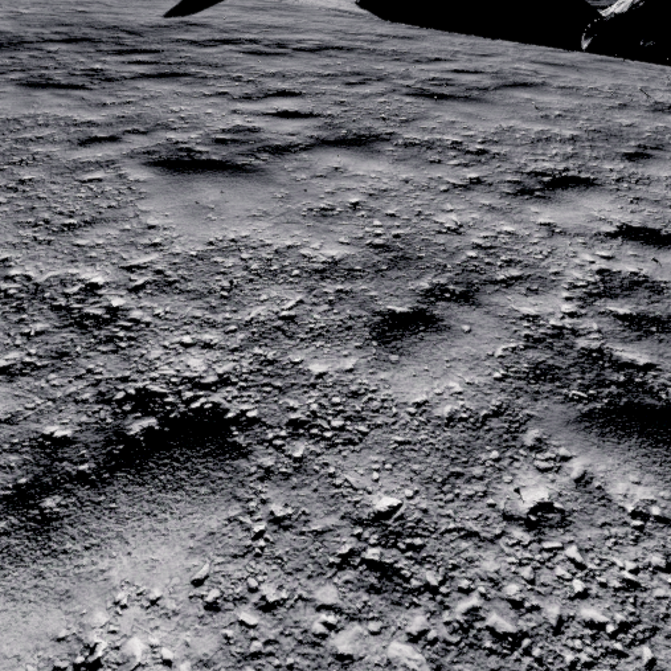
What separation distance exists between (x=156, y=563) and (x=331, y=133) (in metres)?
4.66

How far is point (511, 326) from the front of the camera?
2.44 metres

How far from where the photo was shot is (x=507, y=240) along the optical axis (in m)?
3.17

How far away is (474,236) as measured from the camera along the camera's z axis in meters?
3.19

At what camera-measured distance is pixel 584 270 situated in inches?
115

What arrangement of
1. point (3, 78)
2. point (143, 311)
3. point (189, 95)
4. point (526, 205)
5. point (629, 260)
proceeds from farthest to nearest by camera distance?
point (3, 78) > point (189, 95) > point (526, 205) > point (629, 260) > point (143, 311)

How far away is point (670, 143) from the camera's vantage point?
5.06 m

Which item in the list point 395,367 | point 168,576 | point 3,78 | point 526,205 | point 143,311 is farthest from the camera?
point 3,78

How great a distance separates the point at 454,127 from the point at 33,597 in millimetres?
5654

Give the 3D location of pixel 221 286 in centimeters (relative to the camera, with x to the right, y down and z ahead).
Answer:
(-71, -31, 258)

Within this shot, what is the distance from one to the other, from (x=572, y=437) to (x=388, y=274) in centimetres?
137

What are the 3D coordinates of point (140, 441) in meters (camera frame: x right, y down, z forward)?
(-0.82, 0.44, 1.76)

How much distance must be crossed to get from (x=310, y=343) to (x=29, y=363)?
141 centimetres

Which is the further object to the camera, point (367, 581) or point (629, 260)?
point (629, 260)

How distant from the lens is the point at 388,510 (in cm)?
162

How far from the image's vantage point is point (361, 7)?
1823cm

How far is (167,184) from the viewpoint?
3.63 metres

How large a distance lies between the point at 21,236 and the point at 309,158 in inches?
104

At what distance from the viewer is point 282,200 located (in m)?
3.49

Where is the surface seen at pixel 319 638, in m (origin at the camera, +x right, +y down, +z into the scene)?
(-0.05, 0.91, 1.32)

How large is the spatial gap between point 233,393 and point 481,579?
3.98 feet

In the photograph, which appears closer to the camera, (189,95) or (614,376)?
(614,376)

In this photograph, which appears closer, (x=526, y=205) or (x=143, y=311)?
(x=143, y=311)
